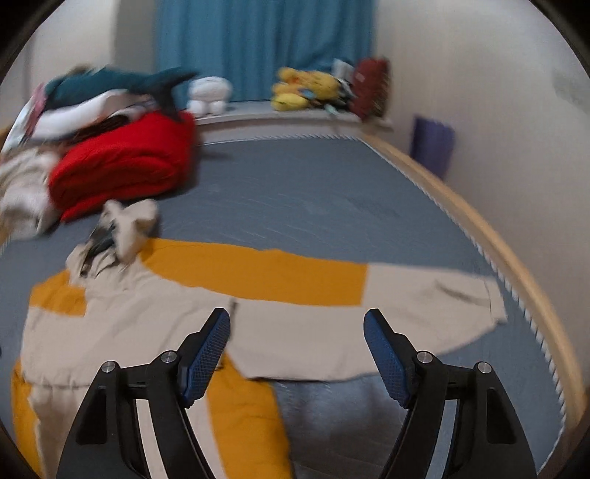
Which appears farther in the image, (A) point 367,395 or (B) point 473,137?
(B) point 473,137

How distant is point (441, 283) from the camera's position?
0.36 m

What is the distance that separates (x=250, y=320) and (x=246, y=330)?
0.063 ft

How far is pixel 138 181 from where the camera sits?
534mm

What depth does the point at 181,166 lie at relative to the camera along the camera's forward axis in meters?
0.57

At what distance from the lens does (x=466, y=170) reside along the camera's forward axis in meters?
0.81

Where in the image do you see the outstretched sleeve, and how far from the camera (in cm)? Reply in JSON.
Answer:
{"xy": [423, 306], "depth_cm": 33.4}

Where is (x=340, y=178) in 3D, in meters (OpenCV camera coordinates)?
(0.144, -0.233, 0.707)

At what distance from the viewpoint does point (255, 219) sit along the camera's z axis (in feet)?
1.73

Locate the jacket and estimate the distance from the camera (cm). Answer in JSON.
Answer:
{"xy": [147, 324], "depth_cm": 29.8}

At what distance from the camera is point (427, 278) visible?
1.233 ft

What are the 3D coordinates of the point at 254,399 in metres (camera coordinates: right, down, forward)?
(-0.049, 0.181, 0.231)

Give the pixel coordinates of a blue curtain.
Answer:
(266, 44)

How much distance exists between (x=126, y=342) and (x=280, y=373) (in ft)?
0.83

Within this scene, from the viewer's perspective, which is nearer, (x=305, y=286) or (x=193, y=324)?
(x=193, y=324)

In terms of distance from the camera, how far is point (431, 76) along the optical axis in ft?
2.63

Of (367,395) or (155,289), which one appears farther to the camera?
(155,289)

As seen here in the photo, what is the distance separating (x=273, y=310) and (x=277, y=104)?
0.98 m

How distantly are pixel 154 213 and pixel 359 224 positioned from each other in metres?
0.51

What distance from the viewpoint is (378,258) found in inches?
17.23
